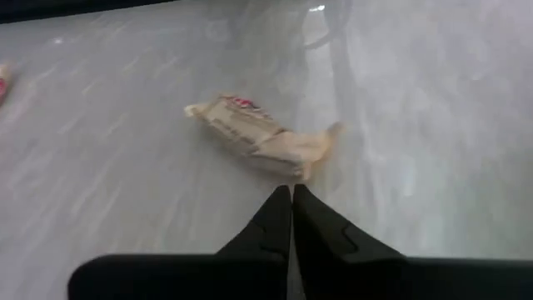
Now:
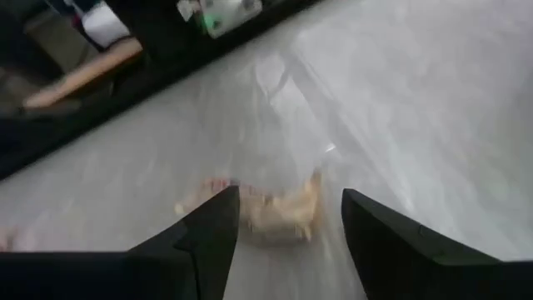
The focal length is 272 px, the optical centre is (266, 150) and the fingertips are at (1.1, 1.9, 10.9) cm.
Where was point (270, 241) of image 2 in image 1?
[266, 168]
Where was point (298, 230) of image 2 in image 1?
[298, 167]
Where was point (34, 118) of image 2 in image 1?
out of view
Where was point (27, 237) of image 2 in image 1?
[28, 86]
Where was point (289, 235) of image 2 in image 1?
[287, 169]
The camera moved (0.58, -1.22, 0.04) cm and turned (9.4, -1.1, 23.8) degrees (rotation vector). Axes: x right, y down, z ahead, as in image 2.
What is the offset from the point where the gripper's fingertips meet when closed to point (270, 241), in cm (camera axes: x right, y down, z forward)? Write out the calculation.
Match in image 1: (266, 168)
Lens distortion: small
Without the rotation = (266, 168) rotated by (-9.4, 1.1, -23.8) degrees = (288, 210)
Parallax in y = 210 - 241 = -31 px
Pixels from centre = 210 - 150 = 60 px
Depth = (focal length * move down - pixels from centre * move ahead) / parallax = (272 * (-1.22) - 60 * 0.04) / (-31) = (-331.84 - 2.4) / (-31) = -334.24 / (-31) = 10.8 cm
Right of the camera = (x - centre x) * depth / focal length = (270 - 266) * 10.8 / 272 = 0.2 cm
Down from the camera = (y - centre y) * depth / focal length = (241 - 150) * 10.8 / 272 = 3.6 cm
From the fingertips = (right, down, depth) - fingertips = (0.2, 3.6, 10.8) - (1.1, 1.9, 10.9) = (-0.9, 1.7, -0.1) cm
Between the fingers? maybe
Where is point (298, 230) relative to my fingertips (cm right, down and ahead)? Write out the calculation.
Match in image 1: (298, 167)
Lens distortion: small
Without the rotation = (298, 167) rotated by (-9.4, 1.1, -23.8) degrees = (317, 196)
Parallax in y = 196 - 230 = -34 px
Pixels from centre = 196 - 150 = 46 px
Depth = (focal length * move down - pixels from centre * move ahead) / parallax = (272 * (-1.22) - 46 * 0.04) / (-34) = (-331.84 - 1.84) / (-34) = -333.68 / (-34) = 9.8 cm
Right of the camera = (x - centre x) * depth / focal length = (298 - 266) * 9.8 / 272 = 1.2 cm
Down from the camera = (y - centre y) * depth / focal length = (230 - 150) * 9.8 / 272 = 2.9 cm
From the fingertips = (right, down, depth) - fingertips = (1.2, 2.9, 9.8) - (1.1, 1.9, 10.9) = (0.1, 1.0, -1.1) cm
Between the fingers? yes
